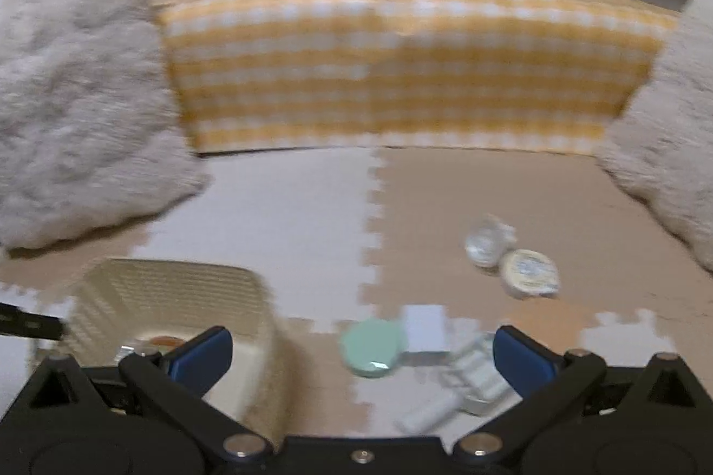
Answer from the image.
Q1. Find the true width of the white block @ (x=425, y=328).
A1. 3.3 cm

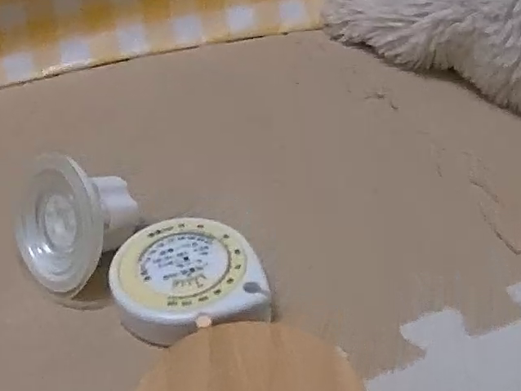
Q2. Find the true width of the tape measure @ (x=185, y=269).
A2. 5.2 cm

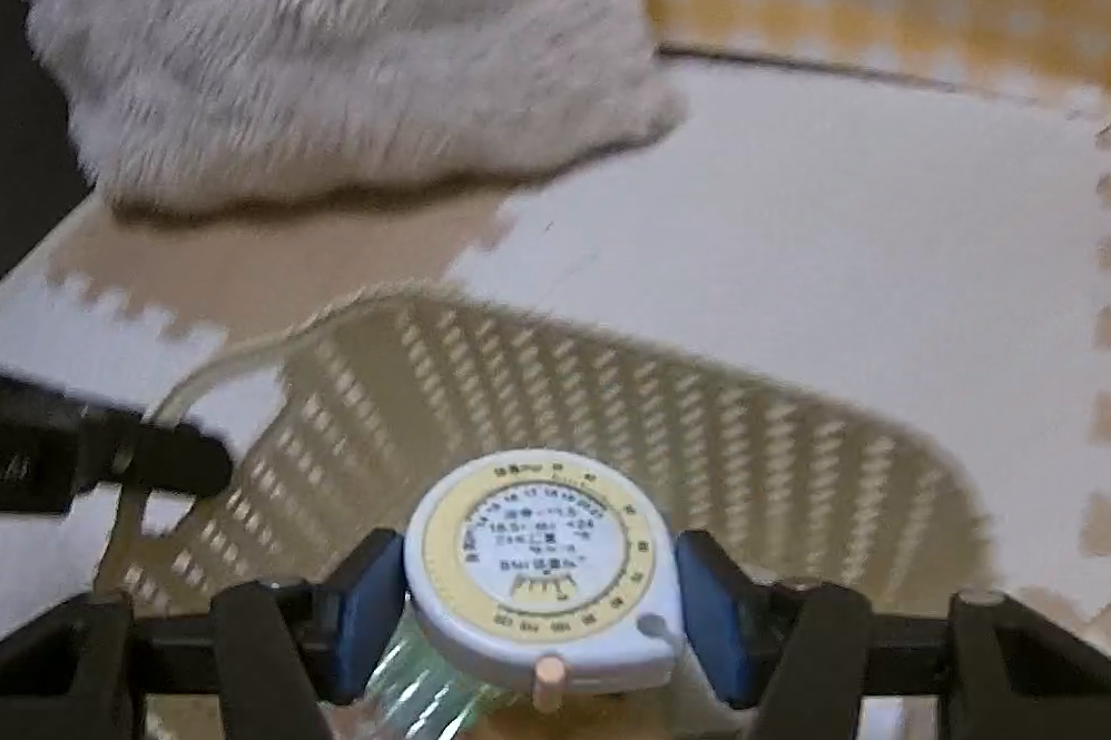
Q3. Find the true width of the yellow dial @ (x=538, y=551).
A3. 3.9 cm

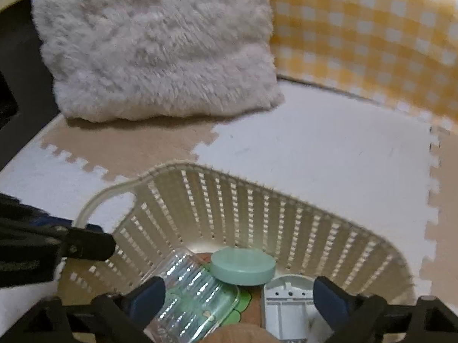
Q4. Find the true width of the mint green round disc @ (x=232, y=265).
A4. 4.8 cm

